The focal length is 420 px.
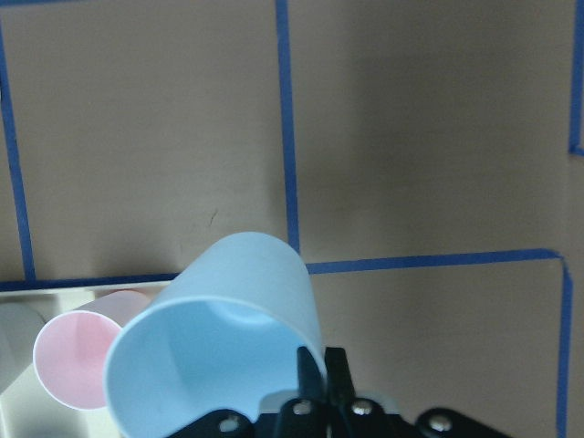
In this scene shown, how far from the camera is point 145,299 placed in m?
0.39

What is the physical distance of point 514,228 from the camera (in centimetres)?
38.8

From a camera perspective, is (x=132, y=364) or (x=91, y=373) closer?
(x=132, y=364)

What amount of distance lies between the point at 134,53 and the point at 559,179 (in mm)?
400

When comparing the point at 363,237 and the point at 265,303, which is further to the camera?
the point at 363,237

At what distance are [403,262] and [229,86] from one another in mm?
225

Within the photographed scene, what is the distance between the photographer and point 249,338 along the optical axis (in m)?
0.20

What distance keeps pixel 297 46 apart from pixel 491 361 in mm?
345

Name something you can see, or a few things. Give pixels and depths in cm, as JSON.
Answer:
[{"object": "cup wall", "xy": [220, 338], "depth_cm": 19.8}]

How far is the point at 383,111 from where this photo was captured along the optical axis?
0.38 meters

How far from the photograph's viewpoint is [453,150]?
1.253ft

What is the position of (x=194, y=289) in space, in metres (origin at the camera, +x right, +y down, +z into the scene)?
(-0.030, 0.021, 0.127)

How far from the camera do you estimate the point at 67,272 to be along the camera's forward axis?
0.40 meters

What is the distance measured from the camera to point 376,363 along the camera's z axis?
39.9cm

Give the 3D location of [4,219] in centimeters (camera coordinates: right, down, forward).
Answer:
(-27.2, 0.1, 39.1)

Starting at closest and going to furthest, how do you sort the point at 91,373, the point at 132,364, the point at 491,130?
the point at 132,364, the point at 91,373, the point at 491,130

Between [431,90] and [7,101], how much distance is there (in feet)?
1.25

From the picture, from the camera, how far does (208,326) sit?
19.9cm
